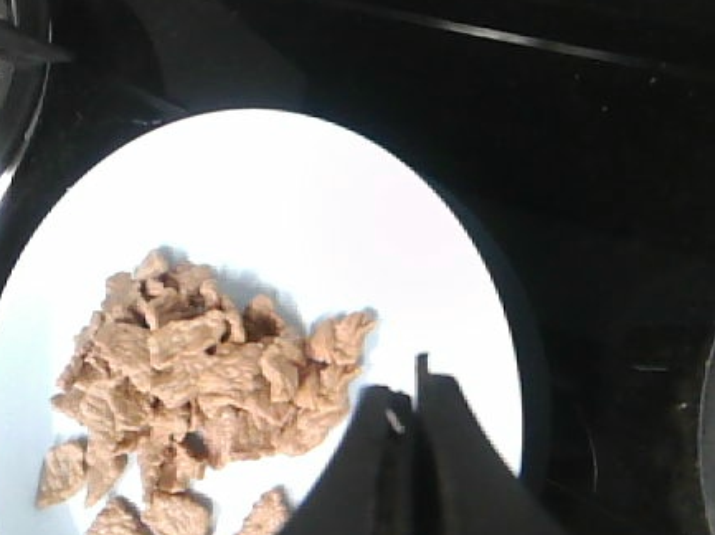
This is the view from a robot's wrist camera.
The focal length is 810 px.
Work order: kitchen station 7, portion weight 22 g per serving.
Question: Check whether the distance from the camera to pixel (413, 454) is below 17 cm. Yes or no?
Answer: Yes.

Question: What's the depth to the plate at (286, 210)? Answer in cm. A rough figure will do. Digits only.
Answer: 26

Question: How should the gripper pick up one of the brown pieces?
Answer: Close gently on a single piece so it isn't crushed or torn.

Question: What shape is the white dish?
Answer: The white dish is round.

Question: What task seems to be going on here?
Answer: Handling or preparing food

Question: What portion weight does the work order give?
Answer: 22 g per serving

